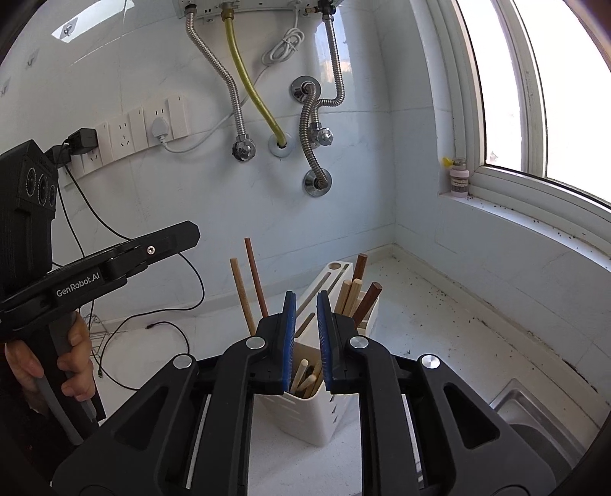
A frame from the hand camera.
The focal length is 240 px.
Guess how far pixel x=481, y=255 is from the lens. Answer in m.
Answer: Around 0.359m.
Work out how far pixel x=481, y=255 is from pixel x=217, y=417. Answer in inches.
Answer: Around 19.0in.
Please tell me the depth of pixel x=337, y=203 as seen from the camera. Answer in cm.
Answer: Around 54.1cm.
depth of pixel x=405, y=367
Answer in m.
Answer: Around 0.068m.
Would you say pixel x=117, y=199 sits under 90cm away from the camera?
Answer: Yes.
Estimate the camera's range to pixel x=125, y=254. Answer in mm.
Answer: Around 103mm.
